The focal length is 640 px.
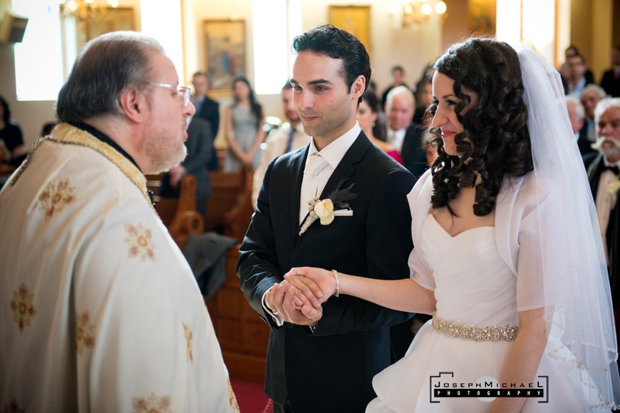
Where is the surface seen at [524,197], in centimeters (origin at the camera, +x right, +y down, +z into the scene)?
(66, -3, 197)

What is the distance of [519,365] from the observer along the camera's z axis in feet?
6.29

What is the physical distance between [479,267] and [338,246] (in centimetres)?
57

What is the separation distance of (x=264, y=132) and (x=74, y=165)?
826 cm

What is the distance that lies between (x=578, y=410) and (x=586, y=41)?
12.5 metres

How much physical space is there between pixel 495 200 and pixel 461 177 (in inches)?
5.7

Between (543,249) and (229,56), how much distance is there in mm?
13680

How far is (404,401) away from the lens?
210 centimetres

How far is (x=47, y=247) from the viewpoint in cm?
163

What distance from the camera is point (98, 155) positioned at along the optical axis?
1.74m

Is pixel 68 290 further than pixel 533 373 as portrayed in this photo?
No

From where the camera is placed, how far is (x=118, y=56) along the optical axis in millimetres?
1803

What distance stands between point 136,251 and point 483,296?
110 centimetres

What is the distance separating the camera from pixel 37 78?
13.1 metres

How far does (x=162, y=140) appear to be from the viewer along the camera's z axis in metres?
1.93

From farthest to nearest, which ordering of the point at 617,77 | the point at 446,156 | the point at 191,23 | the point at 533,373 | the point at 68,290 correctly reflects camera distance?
the point at 191,23 > the point at 617,77 > the point at 446,156 > the point at 533,373 > the point at 68,290

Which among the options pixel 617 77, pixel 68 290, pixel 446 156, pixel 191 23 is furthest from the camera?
pixel 191 23

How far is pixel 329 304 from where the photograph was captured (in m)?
2.35

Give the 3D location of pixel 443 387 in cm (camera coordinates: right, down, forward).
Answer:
(43, 58, 204)

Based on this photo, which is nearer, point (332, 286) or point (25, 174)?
point (25, 174)

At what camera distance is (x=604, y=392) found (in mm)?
1998

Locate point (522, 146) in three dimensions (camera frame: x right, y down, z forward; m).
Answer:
(0.67, -0.19, 2.00)
